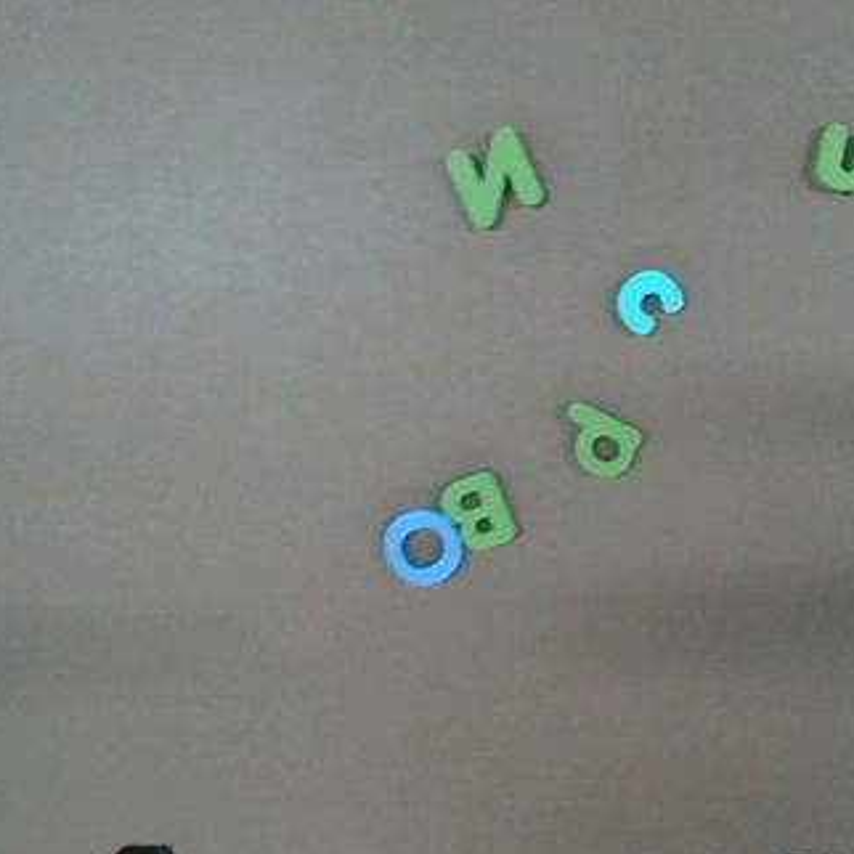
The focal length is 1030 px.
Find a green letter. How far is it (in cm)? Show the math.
Position in the image: (510, 165)
Edges: (460, 194), (532, 160)
Apparent size = √((532 - 460)² + (194 - 160)²) = 80 px
True size ≈ 3.1 cm
Distance = focal length × true size / apparent size = 1030 × 3.1 / 80 = 39.9 cm
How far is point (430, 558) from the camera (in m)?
0.440
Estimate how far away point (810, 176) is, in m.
0.408
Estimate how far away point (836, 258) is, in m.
0.414
